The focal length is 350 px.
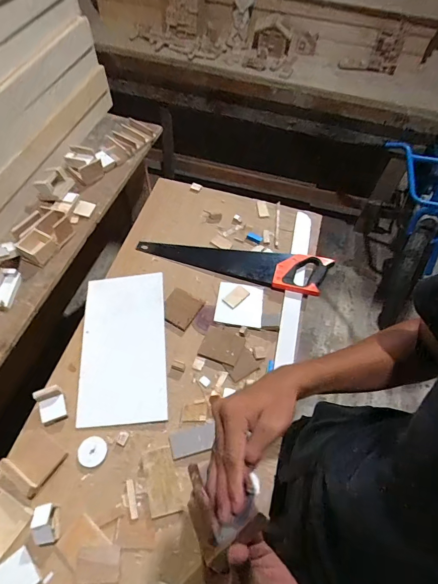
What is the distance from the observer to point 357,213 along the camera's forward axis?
83.04 inches

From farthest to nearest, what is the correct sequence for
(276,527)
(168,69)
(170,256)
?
(168,69) → (170,256) → (276,527)

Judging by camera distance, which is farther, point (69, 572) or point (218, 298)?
point (218, 298)

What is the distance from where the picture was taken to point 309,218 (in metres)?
1.026

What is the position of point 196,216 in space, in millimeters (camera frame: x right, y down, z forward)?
(-64, -217, 1009)

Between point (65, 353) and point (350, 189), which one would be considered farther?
point (350, 189)

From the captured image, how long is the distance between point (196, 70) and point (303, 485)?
174.1 centimetres

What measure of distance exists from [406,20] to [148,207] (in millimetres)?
1278

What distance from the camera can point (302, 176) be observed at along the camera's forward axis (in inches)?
78.37

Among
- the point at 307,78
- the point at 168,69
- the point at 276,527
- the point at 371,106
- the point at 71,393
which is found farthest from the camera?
the point at 307,78

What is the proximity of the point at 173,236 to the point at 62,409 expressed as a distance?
50.6 cm

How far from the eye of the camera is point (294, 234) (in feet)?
3.237

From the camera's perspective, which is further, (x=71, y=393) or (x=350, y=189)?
(x=350, y=189)

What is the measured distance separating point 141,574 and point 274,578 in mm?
357

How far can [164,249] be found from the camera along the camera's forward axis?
96.1 centimetres

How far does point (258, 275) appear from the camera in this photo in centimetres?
89.3

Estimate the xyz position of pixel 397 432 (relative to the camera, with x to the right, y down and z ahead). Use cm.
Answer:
(20.1, 15.8, 39.6)

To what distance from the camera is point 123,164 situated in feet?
3.639

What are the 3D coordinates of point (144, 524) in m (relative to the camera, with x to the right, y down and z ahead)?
(-0.138, 0.429, 0.649)

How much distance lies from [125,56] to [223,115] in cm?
51.0

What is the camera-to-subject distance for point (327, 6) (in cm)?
158.9

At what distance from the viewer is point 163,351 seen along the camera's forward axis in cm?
81.1

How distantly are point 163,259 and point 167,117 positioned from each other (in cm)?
128.7
